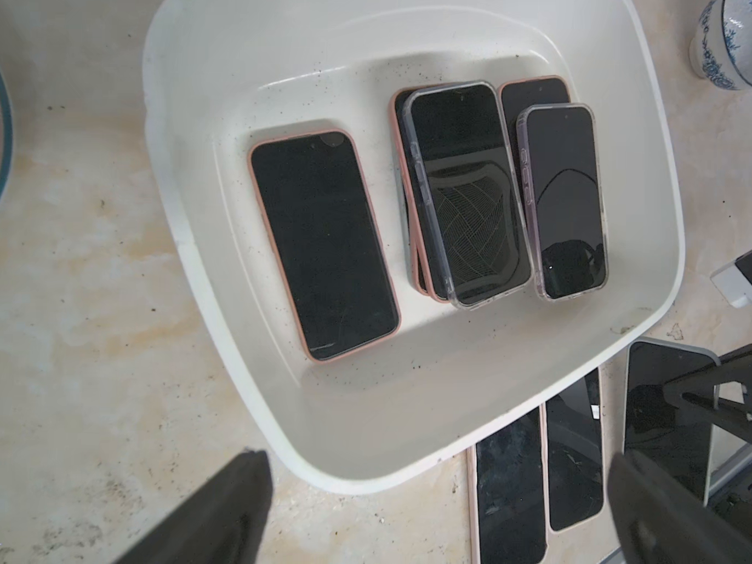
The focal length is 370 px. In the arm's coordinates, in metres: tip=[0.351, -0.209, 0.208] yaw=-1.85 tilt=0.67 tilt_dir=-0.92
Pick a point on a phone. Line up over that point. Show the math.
Phone: at (318, 215)
Spot straight below the gripper: (317, 339)
Gap right in the picture ≈ 0.000 m
Gap up in the picture ≈ 0.081 m
Picture right, in the arm's axes = (cos(yaw), sin(yaw)) = (cos(-1.85), sin(-1.85)) = (-0.276, -0.961)
Picture up, in the arm's axes = (-sin(yaw), cos(yaw)) = (0.961, -0.276)
Move = gap right × picture right + gap up × picture up = 0.000 × (-0.276, -0.961) + 0.081 × (0.961, -0.276) = (0.078, -0.022) m
Target = tip + move = (0.351, -0.209) + (0.078, -0.022) = (0.429, -0.231) m
Length of the move = √(0.078² + (-0.022)²) = 0.081 m
Already lined up (within 0.02 m)? 0.081 ≥ 0.02, so no
